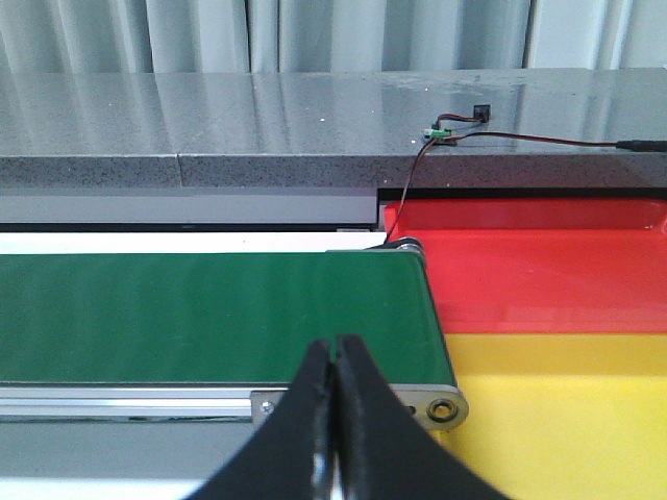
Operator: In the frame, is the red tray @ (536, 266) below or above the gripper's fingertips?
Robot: Above.
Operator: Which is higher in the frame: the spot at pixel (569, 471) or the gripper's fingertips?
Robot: The gripper's fingertips.
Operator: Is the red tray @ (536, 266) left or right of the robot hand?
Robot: Right.
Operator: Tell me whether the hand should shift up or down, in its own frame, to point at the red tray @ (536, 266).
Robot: Down.
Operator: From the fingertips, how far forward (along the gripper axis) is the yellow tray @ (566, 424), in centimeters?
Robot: 17.1 centimeters.
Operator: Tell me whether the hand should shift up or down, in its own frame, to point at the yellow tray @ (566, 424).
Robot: Down.
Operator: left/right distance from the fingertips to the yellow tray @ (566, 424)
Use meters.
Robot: Right: 0.146 meters.
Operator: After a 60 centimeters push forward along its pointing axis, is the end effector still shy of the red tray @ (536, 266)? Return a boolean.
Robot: False
